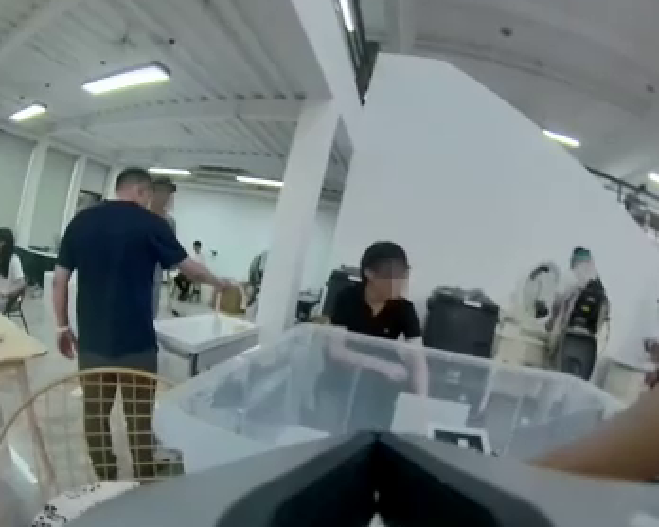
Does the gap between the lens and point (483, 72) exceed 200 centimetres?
yes
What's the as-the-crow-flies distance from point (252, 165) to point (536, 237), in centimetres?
421.9
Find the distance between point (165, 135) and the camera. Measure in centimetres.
414.4
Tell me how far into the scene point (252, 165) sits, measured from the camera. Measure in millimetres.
4633
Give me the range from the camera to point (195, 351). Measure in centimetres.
148.9
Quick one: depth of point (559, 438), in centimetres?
40.1
